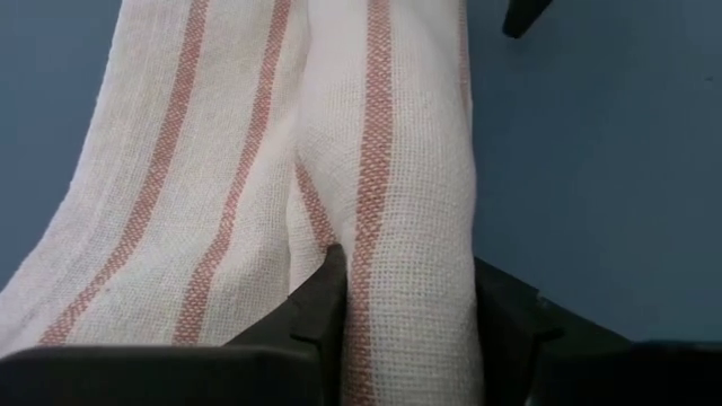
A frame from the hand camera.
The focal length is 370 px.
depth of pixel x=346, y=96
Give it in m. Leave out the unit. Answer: 0.108
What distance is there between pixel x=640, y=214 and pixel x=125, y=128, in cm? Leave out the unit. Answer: 19.4
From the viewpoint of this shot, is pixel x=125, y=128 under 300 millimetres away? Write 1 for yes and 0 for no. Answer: 1
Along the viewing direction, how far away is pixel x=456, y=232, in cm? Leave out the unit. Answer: 9.4
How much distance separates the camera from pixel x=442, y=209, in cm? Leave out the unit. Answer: 9.5
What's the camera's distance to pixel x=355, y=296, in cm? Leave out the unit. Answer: 8.8
